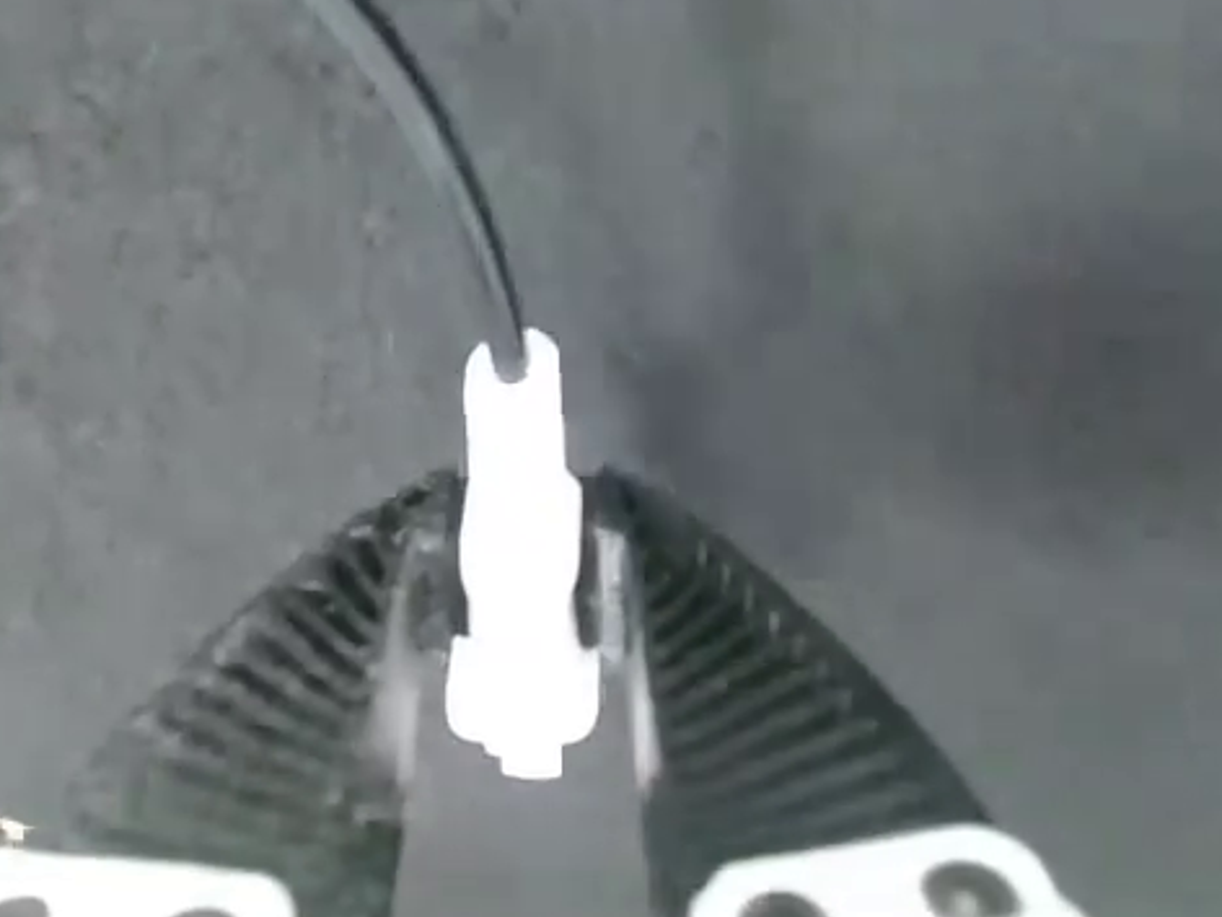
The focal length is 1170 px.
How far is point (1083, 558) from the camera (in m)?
0.136
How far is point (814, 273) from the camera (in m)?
0.118
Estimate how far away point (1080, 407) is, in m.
0.123
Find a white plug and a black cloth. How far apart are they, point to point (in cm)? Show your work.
White plug: at (521, 532), depth ≈ 11.8 cm
Black cloth: at (1018, 141), depth ≈ 10.5 cm
Offset across the image ≈ 5.8 cm
Depth offset = 11.8 - 10.5 = 1.3 cm
Straight-line distance = √(offset across the image² + depth offset²) = √(5.8² + 1.3²) = 5.9 cm
